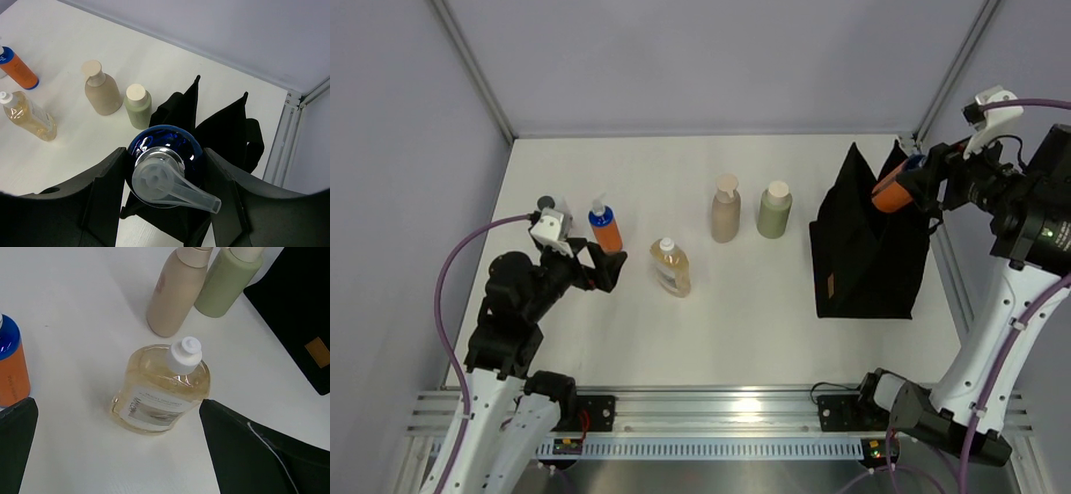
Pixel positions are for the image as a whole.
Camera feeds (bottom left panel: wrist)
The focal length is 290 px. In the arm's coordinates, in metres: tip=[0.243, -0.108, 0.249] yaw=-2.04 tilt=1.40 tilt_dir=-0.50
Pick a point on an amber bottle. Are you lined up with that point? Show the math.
Amber bottle: at (162, 388)
Going straight down, the gripper lands at: (84, 482)
Offset right in the image ≈ 0.062 m
Offset up in the image ≈ 0.070 m
Image right, in the arm's axes = (cos(yaw), sin(yaw)) = (cos(-2.04), sin(-2.04)) = (-0.452, -0.892)
Image up, in the arm's axes = (-sin(yaw), cos(yaw)) = (0.892, -0.452)
Move = offset right · image right + offset up · image up = 0.062 · (-0.452, -0.892) + 0.070 · (0.892, -0.452) = (0.034, -0.087) m
Goal = tip + move = (0.243, -0.108) + (0.034, -0.087) = (0.277, -0.195) m
Distance to move = √(0.034² + (-0.087)²) = 0.093 m
Lined up (within 0.02 m)? 0.093 ≥ 0.02, so no
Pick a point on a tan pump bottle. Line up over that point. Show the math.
Tan pump bottle: at (179, 278)
Going straight down, the gripper lands at: (84, 482)
Offset right in the image ≈ 0.102 m
Offset up in the image ≈ 0.250 m
Image right, in the arm's axes = (cos(yaw), sin(yaw)) = (cos(-2.04), sin(-2.04)) = (-0.452, -0.892)
Image up, in the arm's axes = (-sin(yaw), cos(yaw)) = (0.892, -0.452)
Move = offset right · image right + offset up · image up = 0.102 · (-0.452, -0.892) + 0.250 · (0.892, -0.452) = (0.177, -0.204) m
Goal = tip + move = (0.243, -0.108) + (0.177, -0.204) = (0.420, -0.312) m
Distance to move = √(0.177² + (-0.204)²) = 0.270 m
Lined up before the move (within 0.02 m)? 0.270 ≥ 0.02, so no
